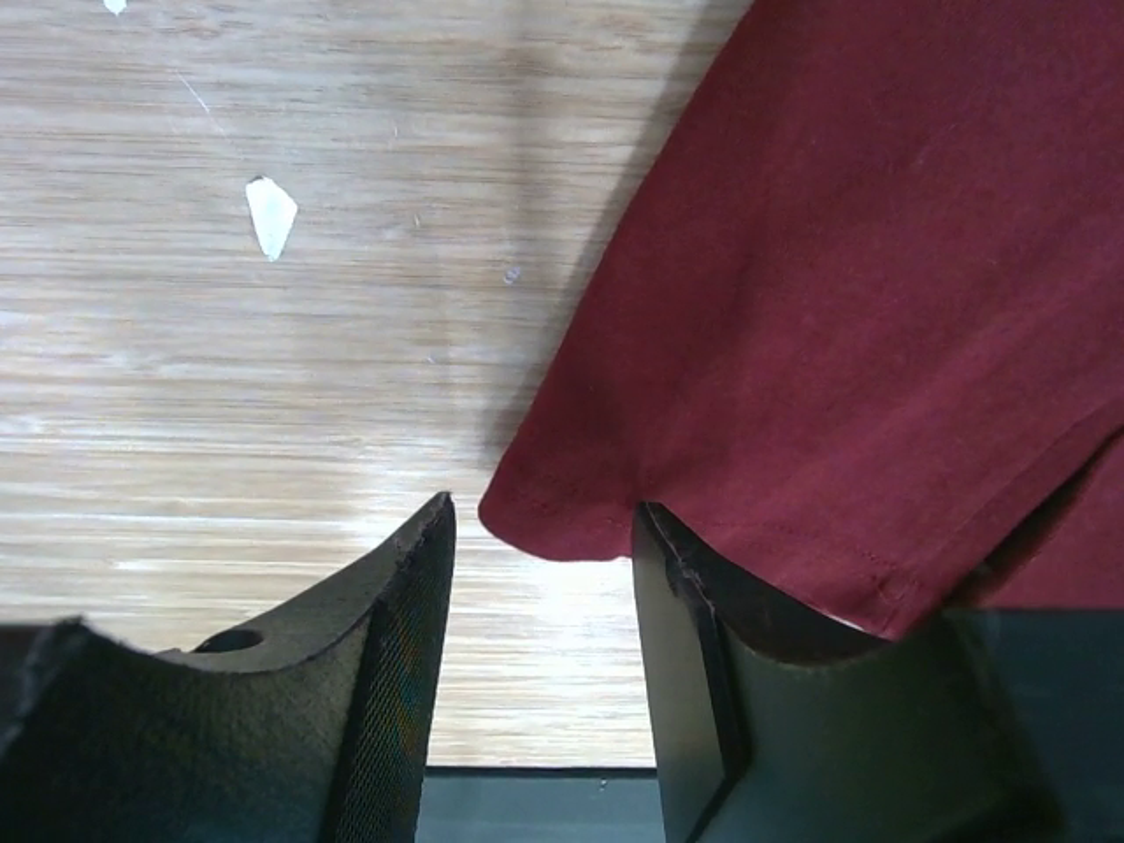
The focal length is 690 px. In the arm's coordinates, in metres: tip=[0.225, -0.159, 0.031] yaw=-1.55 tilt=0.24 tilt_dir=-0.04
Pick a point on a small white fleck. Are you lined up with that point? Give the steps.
Small white fleck: at (269, 215)
Where the gripper would land: (547, 454)
Gap right in the image: about -0.053 m
Gap up in the image: about 0.057 m
Image right, in the arm's axes = (cos(yaw), sin(yaw)) = (cos(-1.55), sin(-1.55)) = (0.021, -1.000)
Image up, in the arm's axes = (-sin(yaw), cos(yaw)) = (1.000, 0.021)
Move = gap right * image right + gap up * image up = -0.053 * (0.021, -1.000) + 0.057 * (1.000, 0.021) = (0.056, 0.054) m
Target = tip + move = (0.225, -0.159) + (0.056, 0.054) = (0.281, -0.105) m
Distance to move = sqrt(0.056^2 + 0.054^2) = 0.078 m
Lined up (within 0.02 m)? 0.078 >= 0.02, so no
